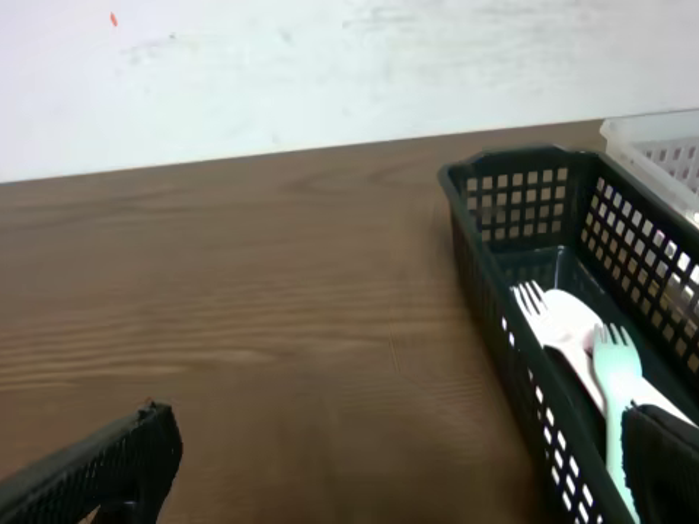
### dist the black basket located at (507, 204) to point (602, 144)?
26.6cm

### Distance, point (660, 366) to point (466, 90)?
40.6cm

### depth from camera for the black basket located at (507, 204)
36.3cm

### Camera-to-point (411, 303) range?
35.9cm

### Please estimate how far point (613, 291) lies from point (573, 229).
6.7cm

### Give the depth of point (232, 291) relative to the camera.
39.7cm

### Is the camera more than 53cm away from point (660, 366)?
no

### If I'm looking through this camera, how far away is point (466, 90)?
57.1cm

